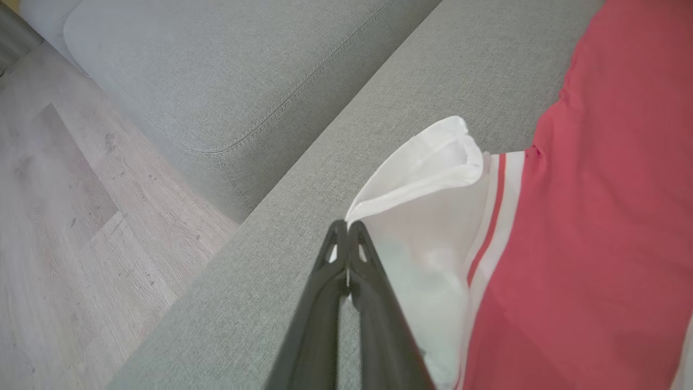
what's the real distance the point at 308,88 to the floor at 54,243
Use a full sentence. The Euclidean distance from the point at 308,88 to the floor at 54,243 measures 107.8 cm.
The floor at 54,243 is how far from the camera? Use a full sentence. The floor at 54,243 has a depth from the camera of 83.2 cm.
Guess how far the point at 256,257 is from the lens. Use a full sentence. Relative to the camera, the point at 256,257 sits at a depth of 21.2 cm.
Please tell me the depth of the point at 377,151 as seen from the camera. Use a full sentence. The estimated depth of the point at 377,151 from the camera is 22.1 cm.
Please estimate how far the point at 256,257 lies from the point at 586,176. Use a full sentence. The distance from the point at 256,257 to the point at 586,176 is 23.0 cm.
how far away is the point at 550,273 from the camera in this shot
Use a full sentence. The camera's distance to the point at 550,273 comes out to 13.4 cm.
depth from camera for the point at 308,88
Use a full sentence. The point at 308,88 appears at a camera distance of 35.7 cm.
